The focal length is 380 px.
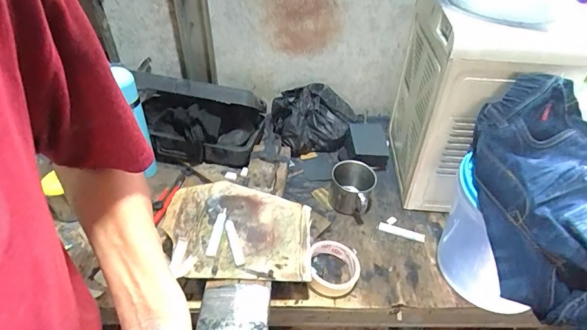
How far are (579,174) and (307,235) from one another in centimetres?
38.6

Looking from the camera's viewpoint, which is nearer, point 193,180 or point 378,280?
point 378,280

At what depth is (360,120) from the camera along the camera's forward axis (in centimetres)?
88.1

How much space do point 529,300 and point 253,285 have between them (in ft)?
1.157

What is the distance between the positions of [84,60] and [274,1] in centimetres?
67.1

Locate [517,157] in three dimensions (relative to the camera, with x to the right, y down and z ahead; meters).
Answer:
(0.289, -0.010, 0.490)

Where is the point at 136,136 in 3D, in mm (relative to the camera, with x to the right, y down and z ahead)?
(-148, -26, 360)

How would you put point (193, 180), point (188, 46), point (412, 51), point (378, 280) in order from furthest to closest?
point (188, 46)
point (193, 180)
point (412, 51)
point (378, 280)

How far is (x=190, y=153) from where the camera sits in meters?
0.801

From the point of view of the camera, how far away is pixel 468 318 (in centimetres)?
64.4

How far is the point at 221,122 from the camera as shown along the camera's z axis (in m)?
0.771

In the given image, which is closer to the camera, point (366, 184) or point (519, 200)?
point (519, 200)

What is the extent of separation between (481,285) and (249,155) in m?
0.486

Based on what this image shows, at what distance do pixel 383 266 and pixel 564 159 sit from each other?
0.313 m

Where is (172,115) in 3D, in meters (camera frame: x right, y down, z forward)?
(-0.248, -0.102, 0.776)

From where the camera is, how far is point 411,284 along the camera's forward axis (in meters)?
0.637

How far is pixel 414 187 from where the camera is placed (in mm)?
736

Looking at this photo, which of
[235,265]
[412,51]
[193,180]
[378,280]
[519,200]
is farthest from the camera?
[193,180]

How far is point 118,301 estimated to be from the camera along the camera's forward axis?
36.6 cm

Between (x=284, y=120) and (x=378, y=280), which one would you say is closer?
(x=378, y=280)

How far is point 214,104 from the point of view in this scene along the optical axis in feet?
2.466

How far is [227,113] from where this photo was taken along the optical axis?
2.501 feet

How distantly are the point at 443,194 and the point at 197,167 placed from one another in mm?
500
